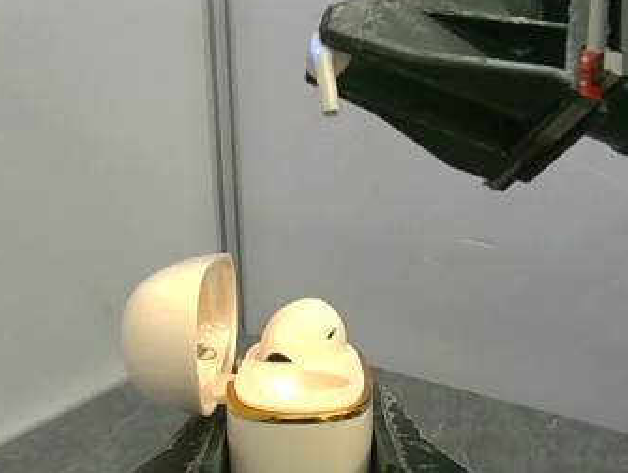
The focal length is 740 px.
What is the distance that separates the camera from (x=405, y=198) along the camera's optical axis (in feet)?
2.91

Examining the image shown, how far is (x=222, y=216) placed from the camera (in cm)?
103.9

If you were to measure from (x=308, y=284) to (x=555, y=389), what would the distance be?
34.8cm

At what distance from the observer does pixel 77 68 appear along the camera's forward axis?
81.6 centimetres

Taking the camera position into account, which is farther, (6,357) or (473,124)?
(6,357)

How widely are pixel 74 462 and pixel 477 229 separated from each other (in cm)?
50.1

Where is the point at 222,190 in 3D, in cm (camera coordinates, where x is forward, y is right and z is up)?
(102.7, -12.7, 6.2)

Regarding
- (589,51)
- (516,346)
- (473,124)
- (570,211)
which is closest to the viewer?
(589,51)

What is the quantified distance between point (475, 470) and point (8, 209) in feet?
1.78

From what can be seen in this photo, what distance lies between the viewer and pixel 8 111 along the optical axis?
0.75 meters

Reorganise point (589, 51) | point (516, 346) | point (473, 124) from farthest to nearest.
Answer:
point (516, 346) → point (473, 124) → point (589, 51)

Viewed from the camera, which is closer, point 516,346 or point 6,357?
point 6,357

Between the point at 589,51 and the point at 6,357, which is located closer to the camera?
the point at 589,51

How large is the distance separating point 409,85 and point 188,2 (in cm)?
74.7

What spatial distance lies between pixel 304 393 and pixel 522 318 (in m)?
0.77

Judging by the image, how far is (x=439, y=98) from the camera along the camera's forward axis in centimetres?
26.3

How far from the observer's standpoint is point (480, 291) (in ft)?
2.80

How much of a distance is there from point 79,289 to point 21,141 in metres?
0.18

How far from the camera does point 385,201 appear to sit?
90.4 cm

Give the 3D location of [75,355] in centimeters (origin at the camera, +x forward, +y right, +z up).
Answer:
(85.9, -28.2, -14.1)

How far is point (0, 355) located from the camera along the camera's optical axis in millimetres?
774

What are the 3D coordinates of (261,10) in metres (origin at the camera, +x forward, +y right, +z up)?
(0.945, -0.065, 0.279)

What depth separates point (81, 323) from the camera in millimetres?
860
